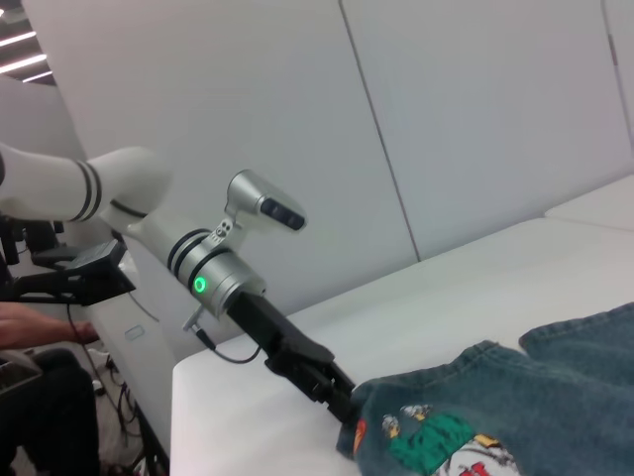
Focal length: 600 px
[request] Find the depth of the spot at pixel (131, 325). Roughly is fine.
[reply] 108 centimeters
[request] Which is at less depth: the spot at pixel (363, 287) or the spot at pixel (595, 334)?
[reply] the spot at pixel (595, 334)
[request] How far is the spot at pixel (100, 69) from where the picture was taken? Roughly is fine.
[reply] 78 centimeters
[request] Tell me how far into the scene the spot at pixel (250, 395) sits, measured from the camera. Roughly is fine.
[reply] 66 centimeters
